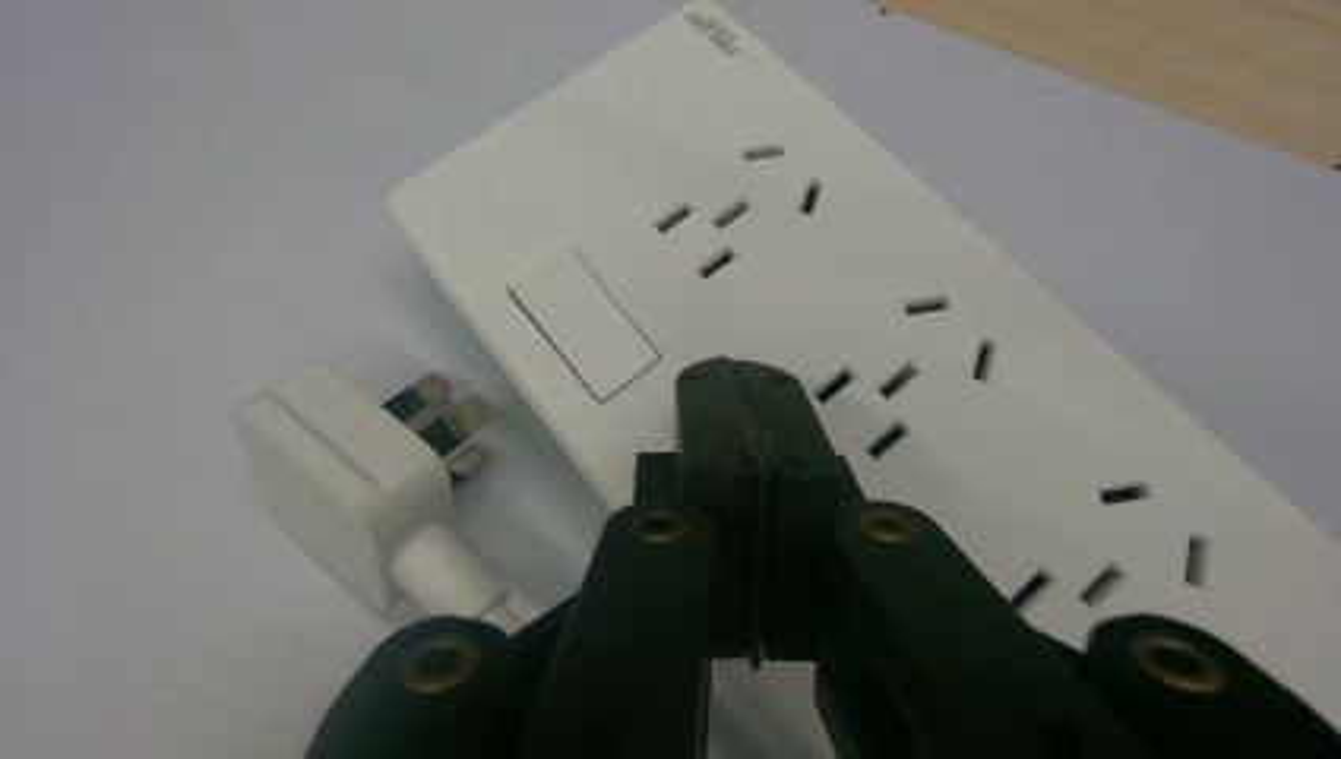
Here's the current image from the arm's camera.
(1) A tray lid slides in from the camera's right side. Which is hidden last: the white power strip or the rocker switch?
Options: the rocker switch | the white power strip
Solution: the rocker switch
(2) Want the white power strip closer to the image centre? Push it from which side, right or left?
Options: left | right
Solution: right
